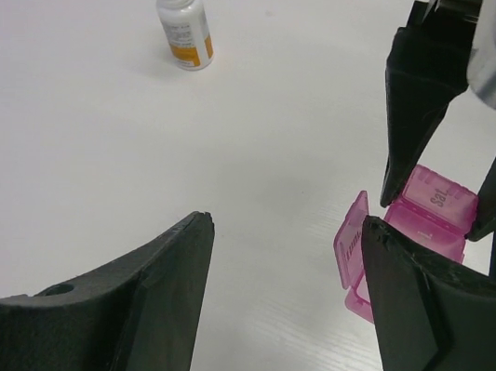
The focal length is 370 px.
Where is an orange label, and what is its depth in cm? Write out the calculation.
Pixel: (184, 53)
Opposite edges: (174, 55), (198, 57)
Apparent size = √((198 − 174)² + (57 − 55)²) = 24 px
Real size ≈ 2.9 cm
Distance from the camera = focal length × real size ÷ apparent size = 370 × 2.9 ÷ 24 = 44.7 cm
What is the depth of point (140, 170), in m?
0.39
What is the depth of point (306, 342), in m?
0.32
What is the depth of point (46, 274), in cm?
33.6
